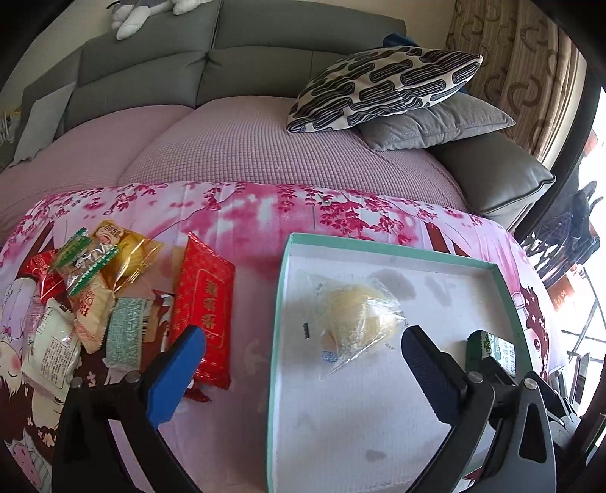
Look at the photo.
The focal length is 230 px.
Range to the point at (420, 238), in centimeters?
28.0
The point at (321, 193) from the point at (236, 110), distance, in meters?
0.406
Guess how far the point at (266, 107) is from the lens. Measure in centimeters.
51.4
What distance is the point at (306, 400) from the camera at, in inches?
6.0
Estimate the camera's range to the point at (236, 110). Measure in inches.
19.5
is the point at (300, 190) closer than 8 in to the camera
No.
